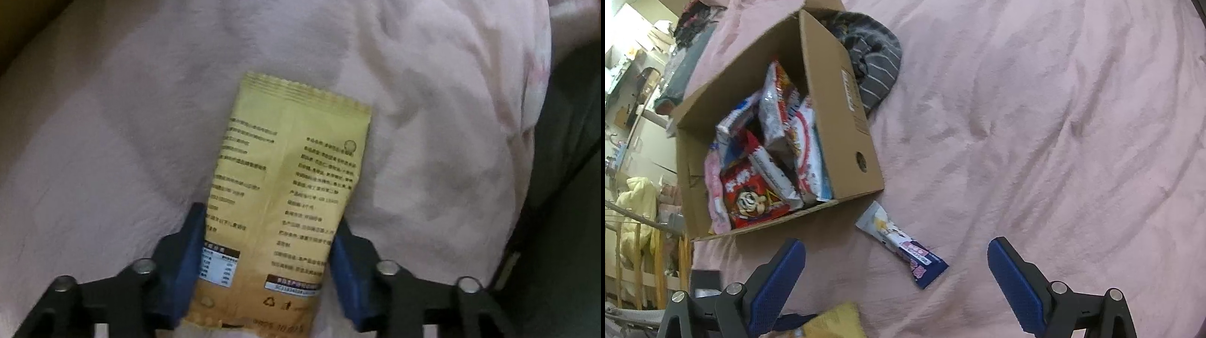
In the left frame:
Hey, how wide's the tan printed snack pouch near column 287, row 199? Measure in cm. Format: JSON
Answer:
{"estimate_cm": 4.7}
